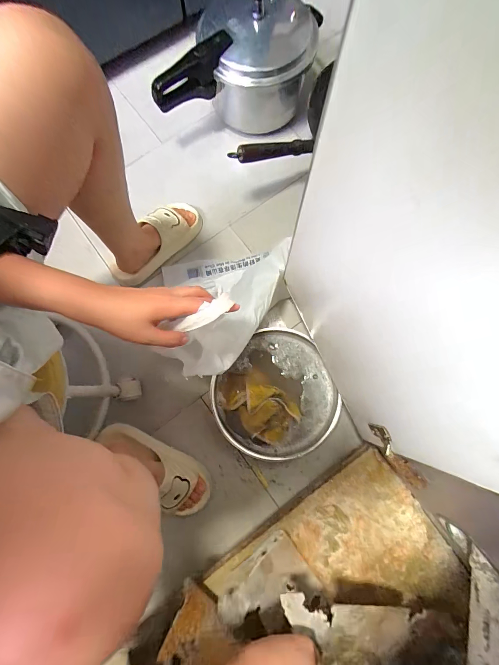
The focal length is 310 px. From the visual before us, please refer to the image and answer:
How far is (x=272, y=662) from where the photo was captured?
33.7 centimetres

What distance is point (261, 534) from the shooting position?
1.699 feet

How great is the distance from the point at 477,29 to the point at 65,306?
0.417 meters

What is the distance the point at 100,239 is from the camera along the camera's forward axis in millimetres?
568

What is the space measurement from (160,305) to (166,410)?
388 millimetres

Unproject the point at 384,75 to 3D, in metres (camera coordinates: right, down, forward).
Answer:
(0.111, -0.212, 0.255)

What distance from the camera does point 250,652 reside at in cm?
34.3

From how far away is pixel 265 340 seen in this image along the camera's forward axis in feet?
2.096

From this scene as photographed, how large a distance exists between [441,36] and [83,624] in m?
0.439

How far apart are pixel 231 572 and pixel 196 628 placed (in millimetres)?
86

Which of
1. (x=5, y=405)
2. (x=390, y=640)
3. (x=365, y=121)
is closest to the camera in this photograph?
(x=5, y=405)

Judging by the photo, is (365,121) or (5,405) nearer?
(5,405)

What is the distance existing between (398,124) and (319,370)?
16.95 inches

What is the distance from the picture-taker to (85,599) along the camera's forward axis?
0.161m

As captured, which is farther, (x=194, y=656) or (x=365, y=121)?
(x=194, y=656)

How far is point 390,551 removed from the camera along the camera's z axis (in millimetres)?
512

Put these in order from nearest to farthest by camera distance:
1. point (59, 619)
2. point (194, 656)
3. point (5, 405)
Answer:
point (59, 619) < point (5, 405) < point (194, 656)

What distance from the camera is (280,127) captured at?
75.3 centimetres

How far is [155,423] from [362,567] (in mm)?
452

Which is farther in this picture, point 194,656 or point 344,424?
point 344,424

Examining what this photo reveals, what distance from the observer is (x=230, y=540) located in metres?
0.618

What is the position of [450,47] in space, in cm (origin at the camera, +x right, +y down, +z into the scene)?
(15.8, -22.4, 24.3)

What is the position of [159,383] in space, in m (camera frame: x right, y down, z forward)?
(-0.194, 0.111, 0.669)
